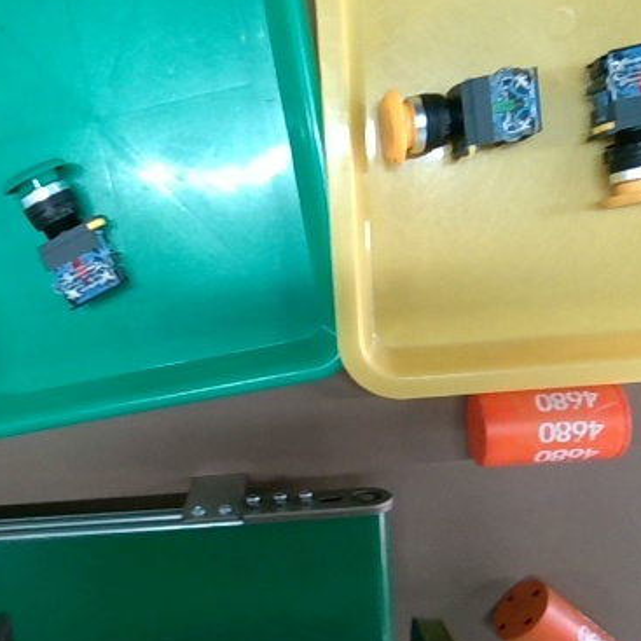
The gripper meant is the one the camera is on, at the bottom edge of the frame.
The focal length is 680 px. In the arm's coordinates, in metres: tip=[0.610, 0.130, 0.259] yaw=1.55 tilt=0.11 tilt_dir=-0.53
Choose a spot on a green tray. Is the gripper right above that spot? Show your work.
Green tray: at (166, 81)
Where the gripper would land: (264, 396)
Offset right in the picture ≈ -0.053 m
Offset up in the picture ≈ 0.183 m
Picture right, in the arm's axes = (cos(yaw), sin(yaw)) = (cos(1.55), sin(1.55)) = (0.021, 1.000)
Picture up, in the arm's axes = (-sin(yaw), cos(yaw)) = (-1.000, 0.021)
Move = offset right × picture right + offset up × picture up = -0.053 × (0.021, 1.000) + 0.183 × (-1.000, 0.021) = (-0.184, -0.049) m
Goal = tip + move = (0.610, 0.130) + (-0.184, -0.049) = (0.426, 0.081) m
Distance to move = √((-0.184)² + (-0.049)²) = 0.190 m
Lined up (within 0.02 m)? 0.190 ≥ 0.02, so no
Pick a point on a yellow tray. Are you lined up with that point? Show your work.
Yellow tray: at (489, 276)
Where the gripper would land: (264, 396)
Offset right in the picture ≈ 0.134 m
Offset up in the picture ≈ 0.073 m
Picture right, in the arm's axes = (cos(yaw), sin(yaw)) = (cos(1.55), sin(1.55)) = (0.021, 1.000)
Picture up, in the arm's axes = (-sin(yaw), cos(yaw)) = (-1.000, 0.021)
Move = offset right × picture right + offset up × picture up = 0.134 × (0.021, 1.000) + 0.073 × (-1.000, 0.021) = (-0.070, 0.136) m
Goal = tip + move = (0.610, 0.130) + (-0.070, 0.136) = (0.540, 0.266) m
Distance to move = √((-0.070)² + 0.136²) = 0.153 m
Lined up (within 0.02 m)? 0.153 ≥ 0.02, so no
